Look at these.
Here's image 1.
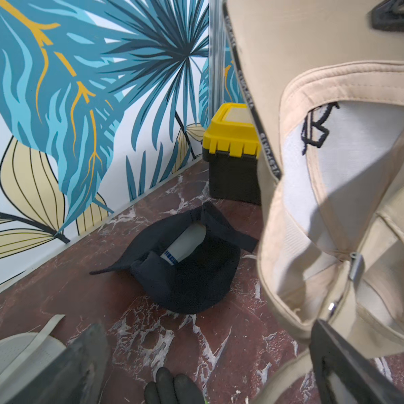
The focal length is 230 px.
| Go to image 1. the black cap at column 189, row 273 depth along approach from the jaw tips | 219 mm |
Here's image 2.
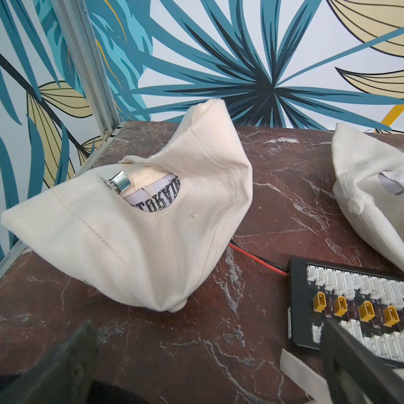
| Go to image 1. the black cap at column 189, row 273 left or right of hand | Left |
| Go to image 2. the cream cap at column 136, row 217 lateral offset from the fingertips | Left 67 mm |
